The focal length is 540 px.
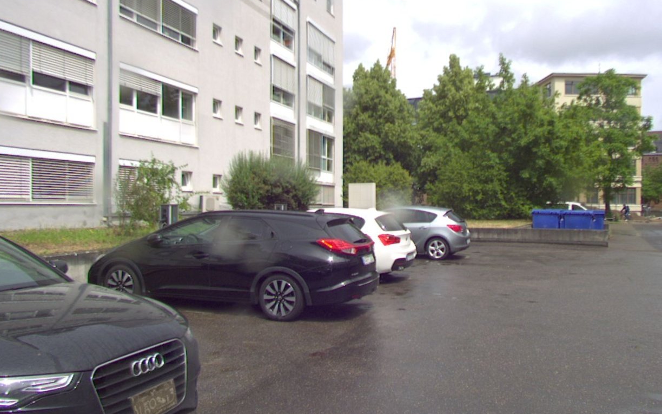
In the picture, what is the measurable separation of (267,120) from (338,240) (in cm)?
2060

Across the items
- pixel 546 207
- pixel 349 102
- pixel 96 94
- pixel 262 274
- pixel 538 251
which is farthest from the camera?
pixel 349 102

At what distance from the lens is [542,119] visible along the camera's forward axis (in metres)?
26.4

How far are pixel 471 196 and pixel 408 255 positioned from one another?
18.0 metres

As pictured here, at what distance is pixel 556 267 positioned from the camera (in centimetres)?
1330

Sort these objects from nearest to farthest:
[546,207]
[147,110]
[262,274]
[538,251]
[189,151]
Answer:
1. [262,274]
2. [538,251]
3. [189,151]
4. [147,110]
5. [546,207]

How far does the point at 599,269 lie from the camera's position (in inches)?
514

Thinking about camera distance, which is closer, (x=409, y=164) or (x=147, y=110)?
(x=147, y=110)

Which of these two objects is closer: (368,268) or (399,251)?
(368,268)

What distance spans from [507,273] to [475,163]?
54.5 ft

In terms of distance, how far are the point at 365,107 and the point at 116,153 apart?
29.7 meters

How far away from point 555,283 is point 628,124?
48016mm

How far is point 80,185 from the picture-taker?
64.8ft

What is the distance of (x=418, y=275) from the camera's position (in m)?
11.8

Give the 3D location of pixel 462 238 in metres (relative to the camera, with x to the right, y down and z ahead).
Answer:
(3.66, 0.86, 14.79)

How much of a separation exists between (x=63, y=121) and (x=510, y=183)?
21.2 meters

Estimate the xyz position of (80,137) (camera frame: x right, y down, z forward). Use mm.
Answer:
(-7369, -1999, 16327)

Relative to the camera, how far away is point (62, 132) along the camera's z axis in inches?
618

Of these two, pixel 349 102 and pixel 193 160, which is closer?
pixel 193 160

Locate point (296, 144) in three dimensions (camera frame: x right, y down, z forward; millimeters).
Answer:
(-1870, -3344, 29934)

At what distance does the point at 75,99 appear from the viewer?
1635 centimetres

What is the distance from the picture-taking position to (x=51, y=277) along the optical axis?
4.42 m

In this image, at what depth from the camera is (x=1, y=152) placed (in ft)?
46.1
